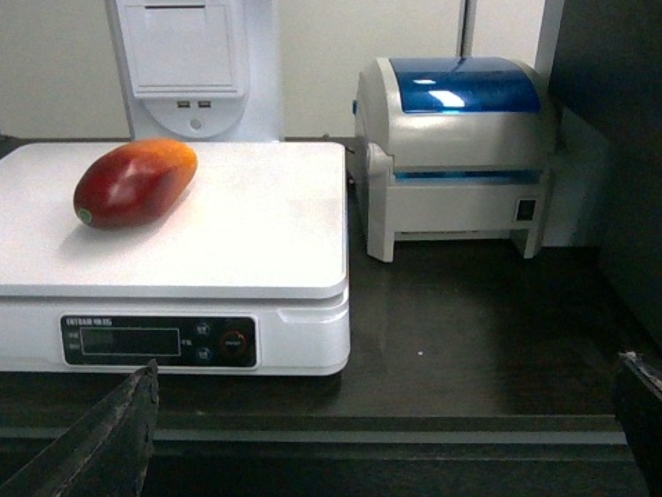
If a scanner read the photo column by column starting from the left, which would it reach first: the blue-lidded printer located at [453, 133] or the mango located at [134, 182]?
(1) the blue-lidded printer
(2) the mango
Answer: 2
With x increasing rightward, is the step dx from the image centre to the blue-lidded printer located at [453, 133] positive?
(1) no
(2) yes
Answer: 2
